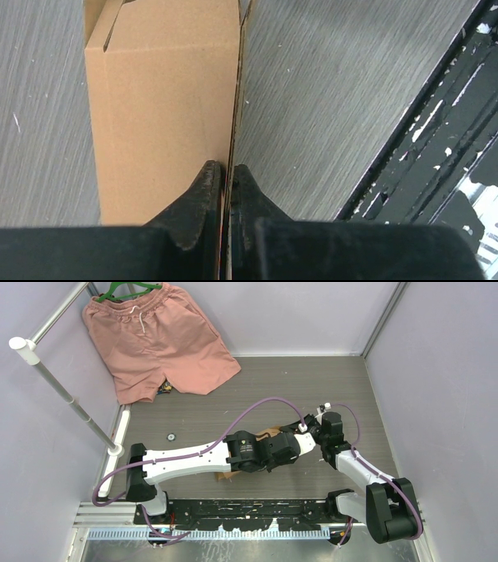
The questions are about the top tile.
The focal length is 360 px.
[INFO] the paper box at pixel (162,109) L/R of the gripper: Left
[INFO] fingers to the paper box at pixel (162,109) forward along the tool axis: 2.4 cm
